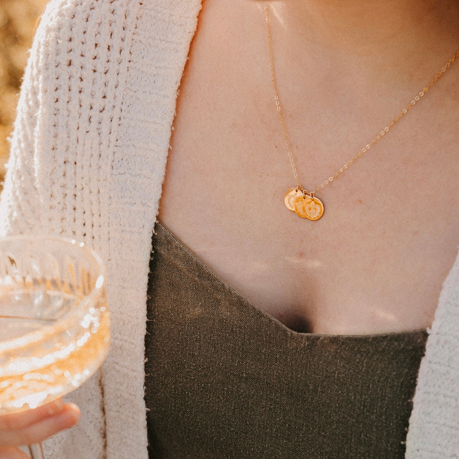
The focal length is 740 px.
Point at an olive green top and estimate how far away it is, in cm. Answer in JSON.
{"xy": [264, 374], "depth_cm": 46.9}
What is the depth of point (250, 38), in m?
0.524
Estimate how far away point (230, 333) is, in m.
0.475
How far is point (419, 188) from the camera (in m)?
0.463
